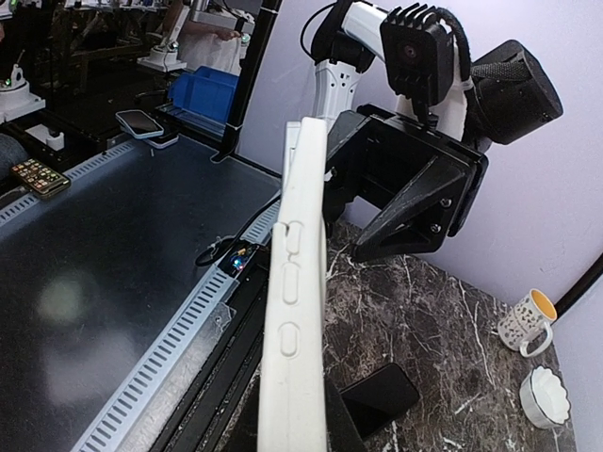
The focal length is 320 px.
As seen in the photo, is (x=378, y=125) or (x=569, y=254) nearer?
(x=378, y=125)

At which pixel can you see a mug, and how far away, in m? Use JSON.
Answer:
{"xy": [523, 321], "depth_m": 0.526}

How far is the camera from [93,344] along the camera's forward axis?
32.3cm

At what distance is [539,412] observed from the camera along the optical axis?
39.7 cm

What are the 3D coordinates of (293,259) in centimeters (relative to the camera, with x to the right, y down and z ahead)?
(0.0, 0.8, 7.5)

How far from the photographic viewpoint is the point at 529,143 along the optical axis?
548 mm

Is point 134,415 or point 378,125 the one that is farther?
point 134,415

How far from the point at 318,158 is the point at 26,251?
0.486 meters

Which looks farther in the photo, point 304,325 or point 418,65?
point 418,65

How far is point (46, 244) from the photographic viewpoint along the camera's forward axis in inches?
15.57

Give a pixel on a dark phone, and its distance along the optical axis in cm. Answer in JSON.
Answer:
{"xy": [379, 398], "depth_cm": 7.5}

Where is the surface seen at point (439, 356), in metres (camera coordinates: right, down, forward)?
(0.257, 0.227, 0.494)

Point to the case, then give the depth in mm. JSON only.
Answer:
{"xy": [297, 312], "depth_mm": 65}

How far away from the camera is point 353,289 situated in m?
0.558

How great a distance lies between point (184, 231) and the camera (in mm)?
525

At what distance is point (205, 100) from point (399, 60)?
0.807 metres

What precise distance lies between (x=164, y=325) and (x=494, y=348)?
620 millimetres

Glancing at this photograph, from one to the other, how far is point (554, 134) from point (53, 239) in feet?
3.172

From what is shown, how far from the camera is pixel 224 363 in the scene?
375 mm

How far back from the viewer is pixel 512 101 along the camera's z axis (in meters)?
0.181
